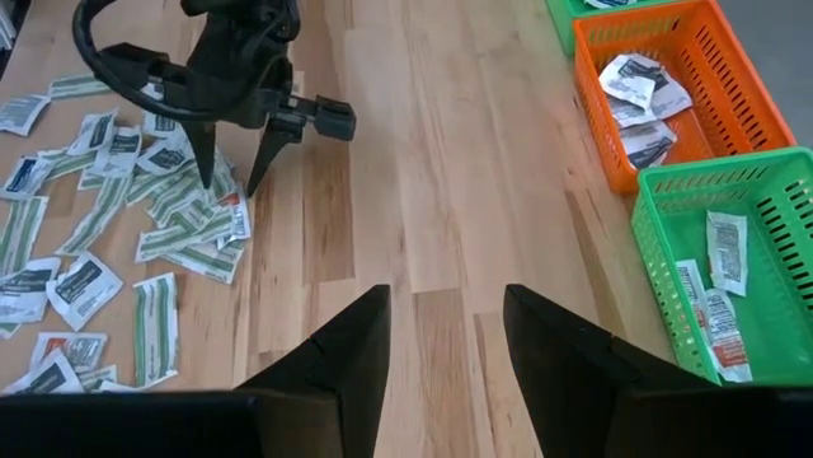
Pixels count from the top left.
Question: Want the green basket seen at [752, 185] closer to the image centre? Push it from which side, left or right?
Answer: right

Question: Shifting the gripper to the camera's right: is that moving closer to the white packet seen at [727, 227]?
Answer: yes

